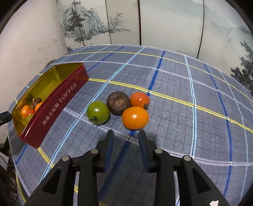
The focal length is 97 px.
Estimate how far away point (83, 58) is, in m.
0.376
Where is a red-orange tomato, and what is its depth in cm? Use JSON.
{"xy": [139, 100], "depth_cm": 15.3}
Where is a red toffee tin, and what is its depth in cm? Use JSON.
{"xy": [52, 109], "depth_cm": 15.8}
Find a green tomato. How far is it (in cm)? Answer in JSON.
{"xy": [98, 112], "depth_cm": 13.8}
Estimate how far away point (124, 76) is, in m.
0.243
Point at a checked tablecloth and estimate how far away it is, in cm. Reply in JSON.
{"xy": [197, 88], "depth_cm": 20.0}
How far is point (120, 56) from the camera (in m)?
0.340
